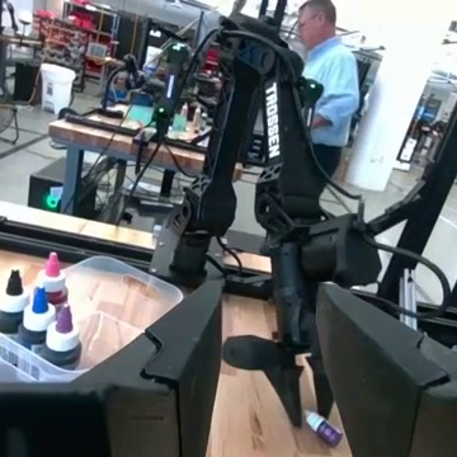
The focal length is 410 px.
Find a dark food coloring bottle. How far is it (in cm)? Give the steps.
Position in the image: (61, 353)
Edge pixels: (57, 366), (72, 319)
Size in the image = √((72 − 57)² + (366 − 319)²) = 49 px
Physical size ≈ 4.3 cm
Depth = focal length × physical size ÷ size in the image = 410 × 4.3 ÷ 49 = 36.0 cm
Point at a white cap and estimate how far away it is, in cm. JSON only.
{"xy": [36, 321], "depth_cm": 38.2}
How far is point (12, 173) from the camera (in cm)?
325.9
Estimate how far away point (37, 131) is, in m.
4.35
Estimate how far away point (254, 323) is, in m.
0.66
